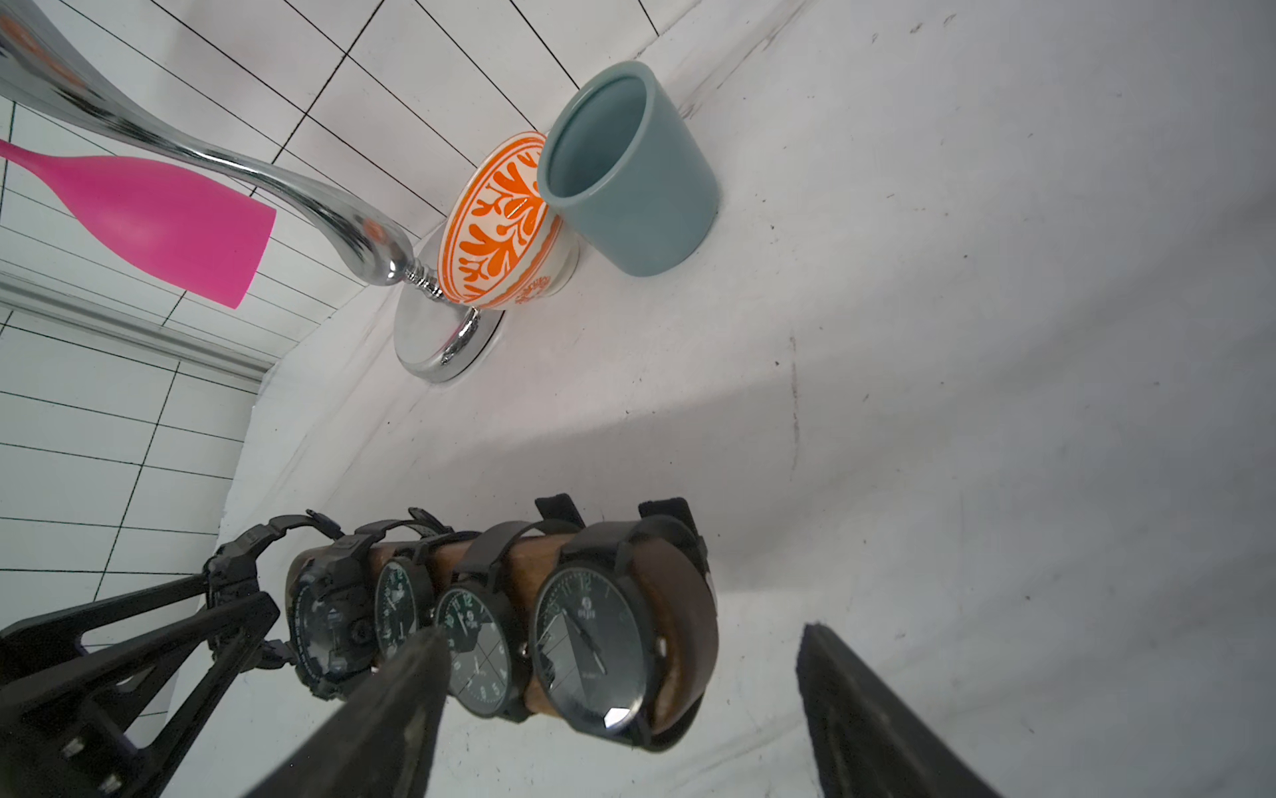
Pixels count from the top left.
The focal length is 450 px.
<question>Reading the photo as a north-up map, which of the blue-grey cup or the watch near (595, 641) would you reach first when walking in from its northern edge?</question>
<answer>the blue-grey cup</answer>
<question>If you set aside whichever of the blue-grey cup and the watch is farther from the camera, is the watch what remains?</question>
<answer>yes</answer>
